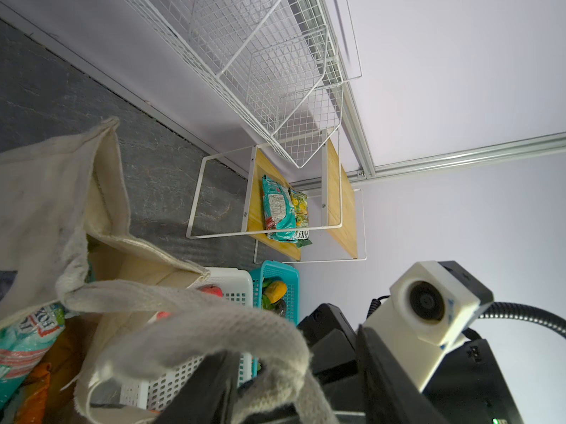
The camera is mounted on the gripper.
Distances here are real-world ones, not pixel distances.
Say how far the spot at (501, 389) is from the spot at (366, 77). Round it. 47 cm.
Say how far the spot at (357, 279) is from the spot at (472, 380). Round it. 62 cm.
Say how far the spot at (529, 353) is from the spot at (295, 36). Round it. 85 cm.
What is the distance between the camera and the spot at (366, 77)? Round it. 45 cm.
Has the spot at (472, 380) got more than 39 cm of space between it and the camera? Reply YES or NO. NO.
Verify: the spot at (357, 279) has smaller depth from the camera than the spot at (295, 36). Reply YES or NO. NO.
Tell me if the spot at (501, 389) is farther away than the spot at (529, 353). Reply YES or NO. NO.
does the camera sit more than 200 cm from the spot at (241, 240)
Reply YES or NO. NO.
